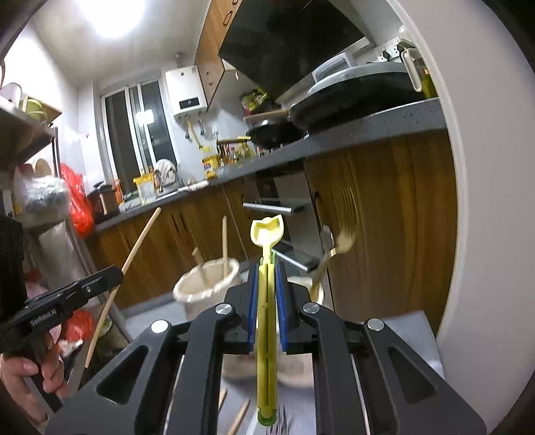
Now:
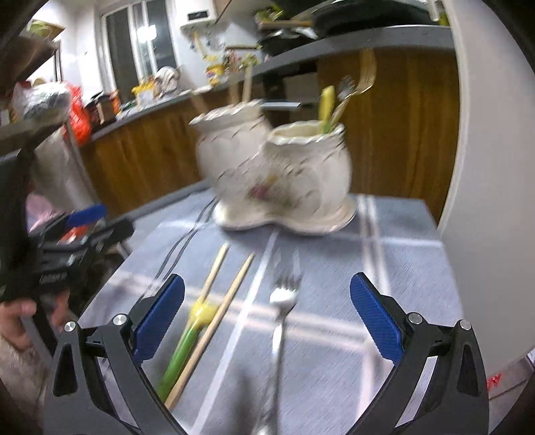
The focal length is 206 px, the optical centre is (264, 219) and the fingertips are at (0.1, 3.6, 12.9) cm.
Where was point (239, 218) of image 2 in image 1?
[235, 369]
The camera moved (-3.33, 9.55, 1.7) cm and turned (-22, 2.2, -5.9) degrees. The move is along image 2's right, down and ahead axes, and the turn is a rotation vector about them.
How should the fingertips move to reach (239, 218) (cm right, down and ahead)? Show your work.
In image 1: (235, 369)
Lens distortion: too large to triangulate
Depth ≈ 25.5 cm
Right of the camera = (x - centre x) × depth / focal length = (239 - 264) × 25.5 / 206 = -3.1 cm
Down from the camera = (y - centre y) × depth / focal length = (218 - 219) × 25.5 / 206 = -0.1 cm
From the fingertips = (right, down, depth) - fingertips = (-3.1, -0.1, 25.5) - (0.1, 3.6, 12.9) = (-3.2, -3.7, 12.6) cm
Would closing now pinch that exact spot? no
